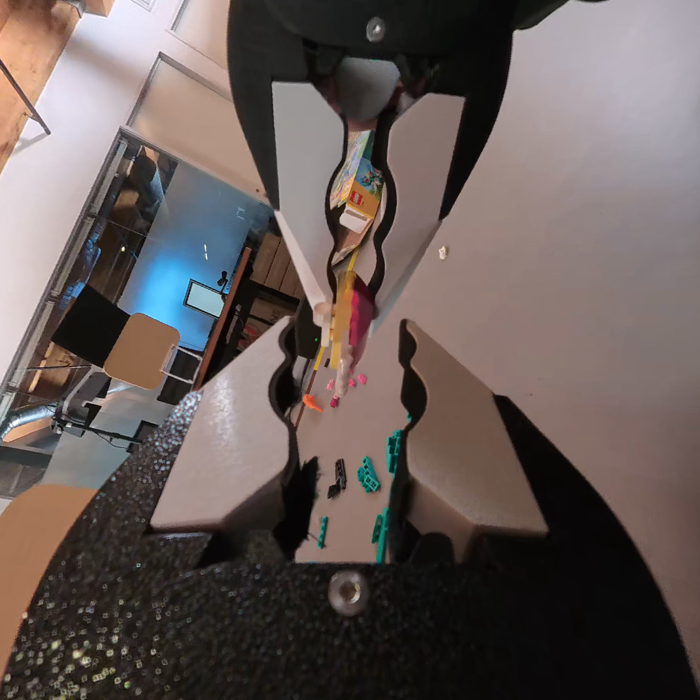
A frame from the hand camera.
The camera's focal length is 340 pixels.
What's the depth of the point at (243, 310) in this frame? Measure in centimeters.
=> approx. 180.7 centimeters
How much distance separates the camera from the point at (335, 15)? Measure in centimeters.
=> approx. 10.4 centimeters
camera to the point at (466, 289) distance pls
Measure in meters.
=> approx. 0.306 meters
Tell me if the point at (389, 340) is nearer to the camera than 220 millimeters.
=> no
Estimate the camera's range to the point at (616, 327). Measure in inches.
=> approx. 7.1 inches
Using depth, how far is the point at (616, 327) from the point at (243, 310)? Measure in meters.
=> approx. 1.786 meters
